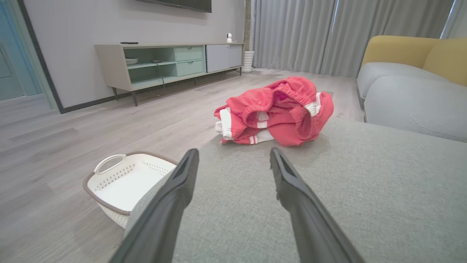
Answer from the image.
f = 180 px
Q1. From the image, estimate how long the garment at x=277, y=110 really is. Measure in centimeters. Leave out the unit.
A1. 21.4

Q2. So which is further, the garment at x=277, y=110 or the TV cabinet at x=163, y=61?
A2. TV cabinet

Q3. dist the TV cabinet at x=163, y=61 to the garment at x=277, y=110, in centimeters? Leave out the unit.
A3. 181.3

